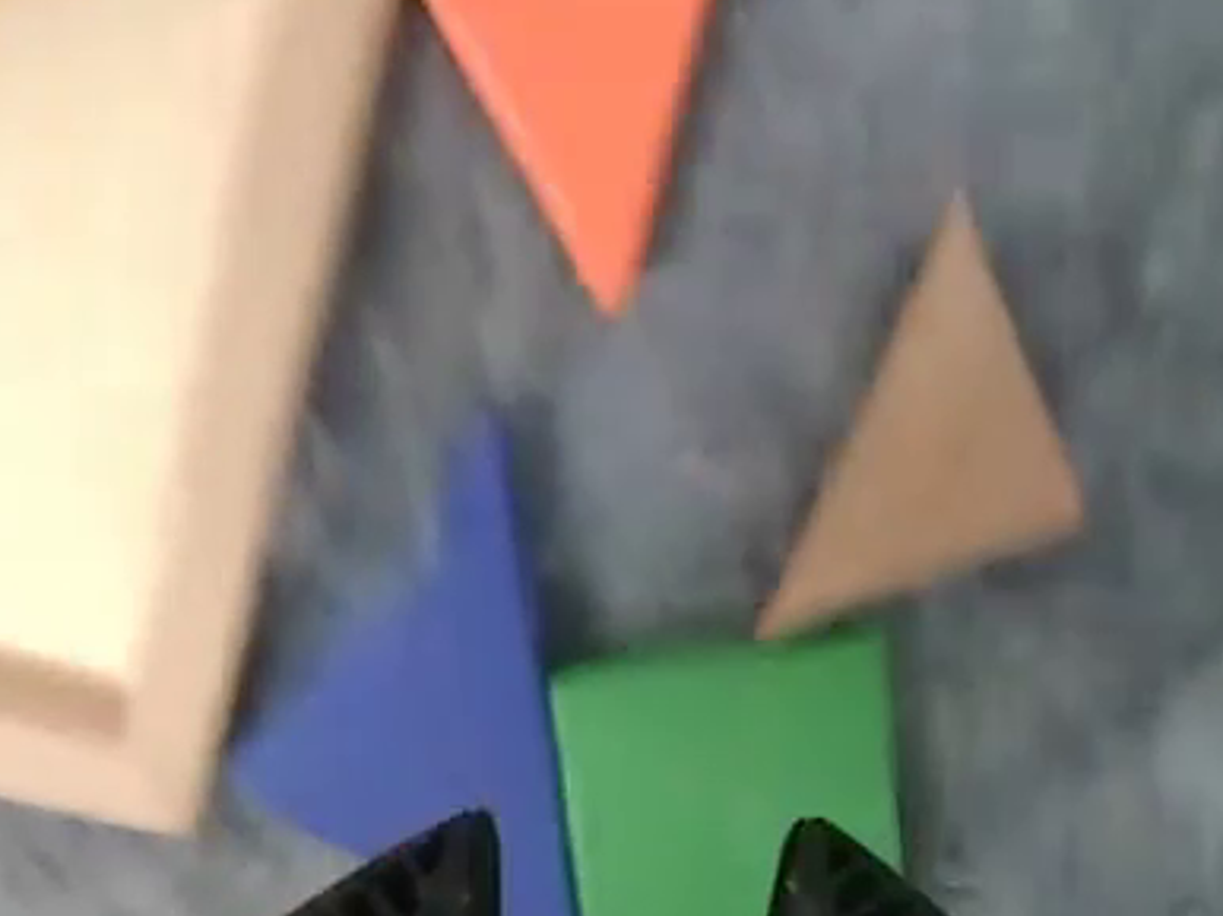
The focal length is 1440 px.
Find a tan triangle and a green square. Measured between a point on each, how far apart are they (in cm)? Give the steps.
Tan triangle: at (933, 451), depth ≈ 14.2 cm
Green square: at (727, 765), depth ≈ 15.3 cm
Gap across the image ≈ 3.7 cm
Depth gap = 15.3 - 14.2 = 1.1 cm
Total distance = √(gap across the image² + depth gap²) = √(3.7² + 1.1²) = 3.9 cm
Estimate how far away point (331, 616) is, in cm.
15.6
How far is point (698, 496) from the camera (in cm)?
15.2
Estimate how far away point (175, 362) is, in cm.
14.5
